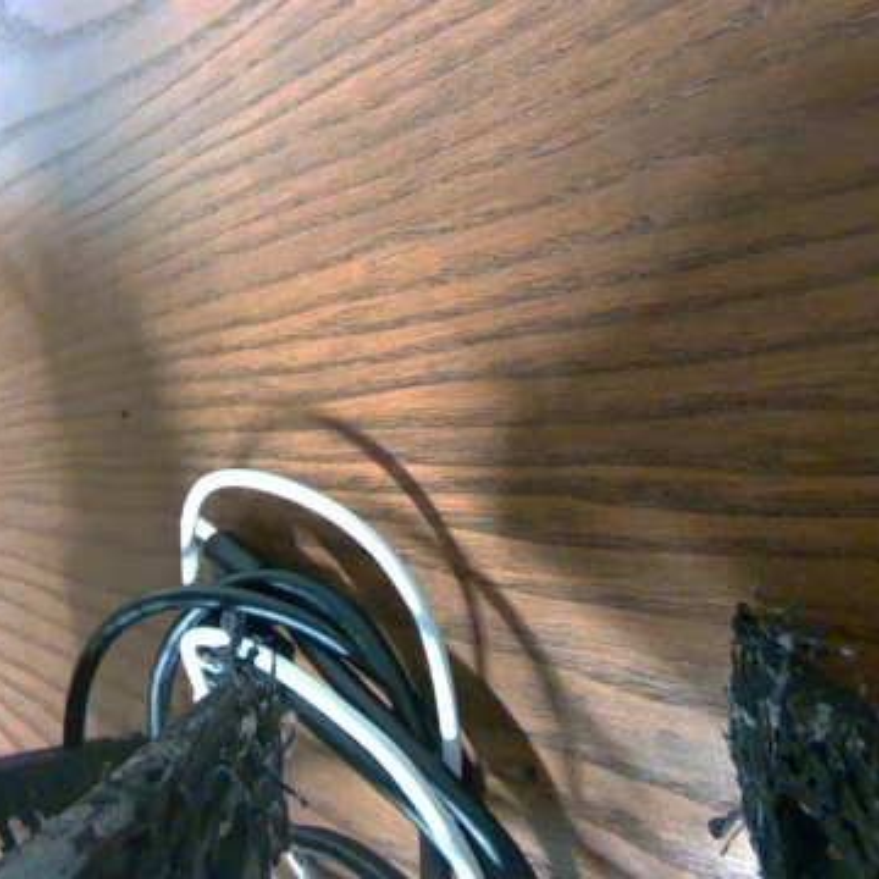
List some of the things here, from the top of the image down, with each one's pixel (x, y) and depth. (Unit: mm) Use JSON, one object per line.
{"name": "white cable", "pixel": [333, 511], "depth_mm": 147}
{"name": "white cable", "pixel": [445, 831], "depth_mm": 118}
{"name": "black cable", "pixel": [484, 831], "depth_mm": 118}

